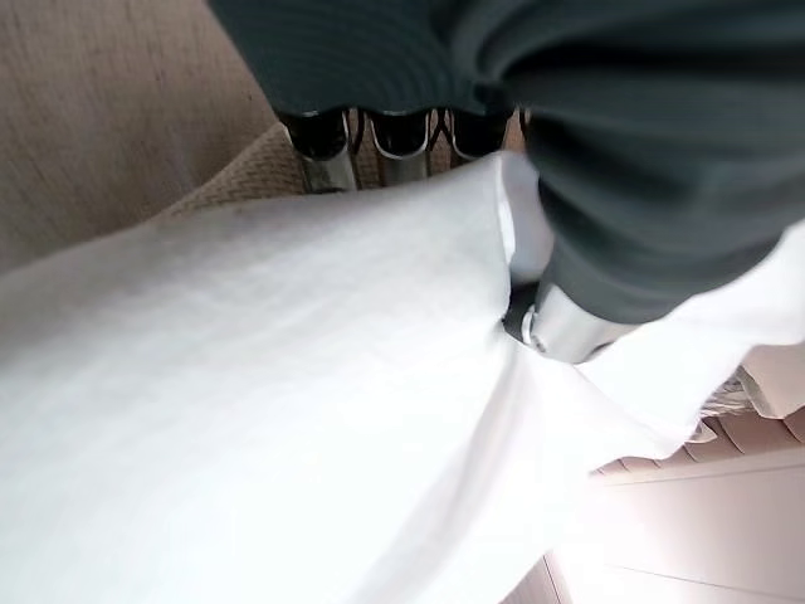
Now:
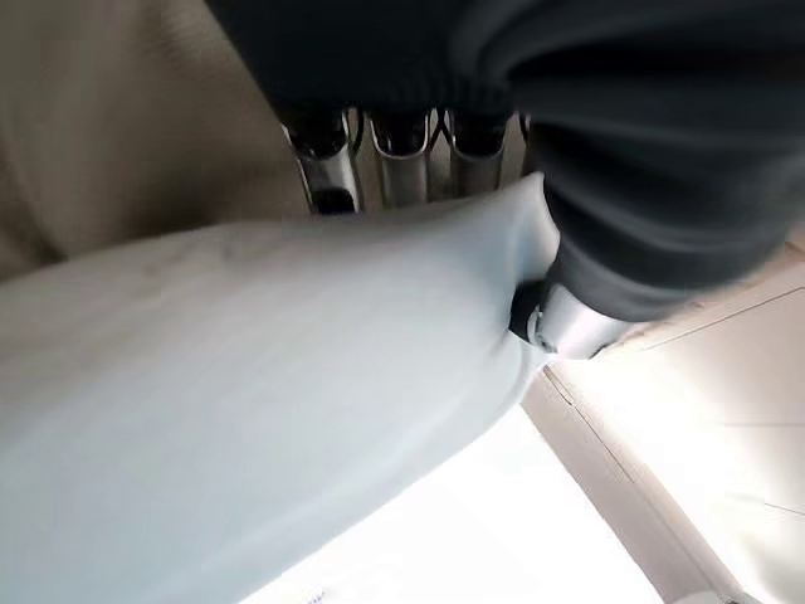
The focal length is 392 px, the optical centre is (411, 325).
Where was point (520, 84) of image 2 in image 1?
on the gripper
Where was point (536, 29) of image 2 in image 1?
on the gripper
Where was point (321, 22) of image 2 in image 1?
on the gripper
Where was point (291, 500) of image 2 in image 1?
out of view
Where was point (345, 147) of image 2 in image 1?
on the gripper
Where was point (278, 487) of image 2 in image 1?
out of view
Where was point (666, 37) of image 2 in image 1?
on the gripper
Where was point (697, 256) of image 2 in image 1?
on the gripper
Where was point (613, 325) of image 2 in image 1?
on the gripper
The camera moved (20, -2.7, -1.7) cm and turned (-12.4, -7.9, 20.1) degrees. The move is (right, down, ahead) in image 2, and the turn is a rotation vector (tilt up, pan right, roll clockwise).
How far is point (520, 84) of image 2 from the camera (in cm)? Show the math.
Match in image 1: it moves with the camera, so can't triangulate
Depth ≈ 6.6 cm
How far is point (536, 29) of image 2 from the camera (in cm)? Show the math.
Match in image 1: it moves with the camera, so can't triangulate
Depth ≈ 5.6 cm
